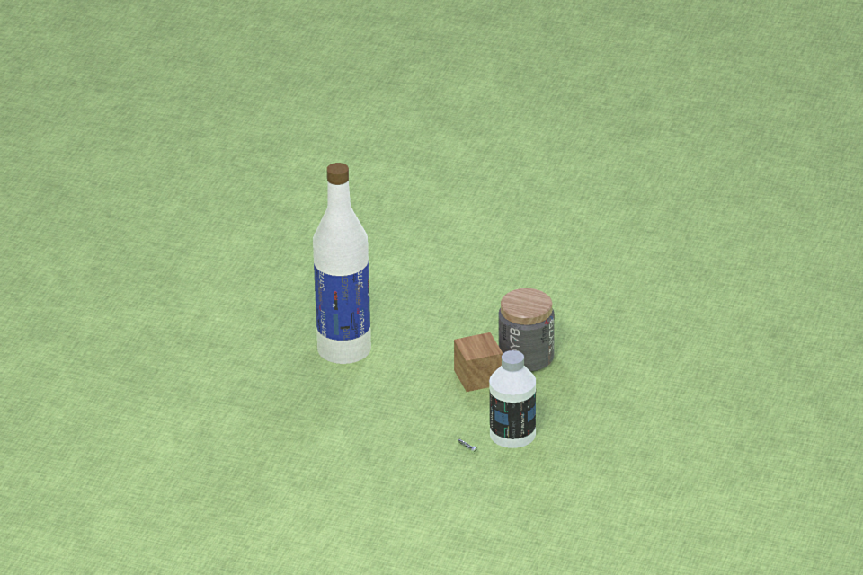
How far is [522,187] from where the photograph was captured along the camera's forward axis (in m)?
4.814

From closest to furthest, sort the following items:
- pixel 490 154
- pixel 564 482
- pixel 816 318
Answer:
pixel 564 482
pixel 816 318
pixel 490 154

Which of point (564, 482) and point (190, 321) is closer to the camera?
point (564, 482)

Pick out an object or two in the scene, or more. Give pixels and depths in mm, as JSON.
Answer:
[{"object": "block", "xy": [476, 360], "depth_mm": 4363}, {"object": "jar", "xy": [528, 326], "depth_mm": 4376}]

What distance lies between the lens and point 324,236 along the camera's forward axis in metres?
4.343

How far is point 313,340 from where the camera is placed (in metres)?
4.495

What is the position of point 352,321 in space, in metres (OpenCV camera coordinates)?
(-0.109, 0.047, 4.408)

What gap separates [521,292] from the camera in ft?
14.484

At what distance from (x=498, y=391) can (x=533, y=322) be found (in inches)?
6.73

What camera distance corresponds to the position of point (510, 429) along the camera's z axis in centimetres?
426.4

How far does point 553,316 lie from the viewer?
173.18 inches

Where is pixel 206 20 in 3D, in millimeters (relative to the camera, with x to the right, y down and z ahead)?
(-373, -443, 5246)

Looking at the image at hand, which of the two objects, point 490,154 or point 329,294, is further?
point 490,154

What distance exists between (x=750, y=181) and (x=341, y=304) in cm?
76.8

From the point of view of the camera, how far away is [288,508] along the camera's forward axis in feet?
13.723

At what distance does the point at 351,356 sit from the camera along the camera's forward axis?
4.441 meters

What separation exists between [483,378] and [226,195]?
62.9 cm

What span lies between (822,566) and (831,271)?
26.48 inches
